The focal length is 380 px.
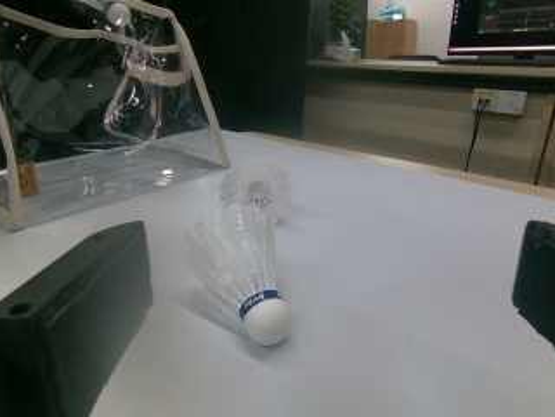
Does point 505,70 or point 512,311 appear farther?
point 505,70

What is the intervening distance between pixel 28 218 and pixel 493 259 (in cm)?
40.2

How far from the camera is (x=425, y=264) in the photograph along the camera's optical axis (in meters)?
0.275

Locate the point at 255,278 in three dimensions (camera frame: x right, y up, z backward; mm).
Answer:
(-12, -40, -214)

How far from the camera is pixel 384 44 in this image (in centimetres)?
243.8

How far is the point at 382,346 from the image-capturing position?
0.663 feet

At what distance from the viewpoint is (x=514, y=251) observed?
0.952ft

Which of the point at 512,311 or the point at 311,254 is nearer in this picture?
the point at 512,311

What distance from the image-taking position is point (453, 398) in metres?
0.170

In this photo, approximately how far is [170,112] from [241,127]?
30.41 inches

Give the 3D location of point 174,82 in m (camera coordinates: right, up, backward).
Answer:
(-0.120, 0.147, -0.446)

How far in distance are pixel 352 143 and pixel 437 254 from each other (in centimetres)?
119.5

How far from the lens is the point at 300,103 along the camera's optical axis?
1.190 m

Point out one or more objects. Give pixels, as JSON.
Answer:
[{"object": "clear bag", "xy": [94, 164]}]

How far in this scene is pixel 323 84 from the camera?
1.443 metres

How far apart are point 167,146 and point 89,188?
10.1 cm

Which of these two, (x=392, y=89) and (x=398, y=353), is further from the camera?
(x=392, y=89)

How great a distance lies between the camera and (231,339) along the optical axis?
21.3 cm
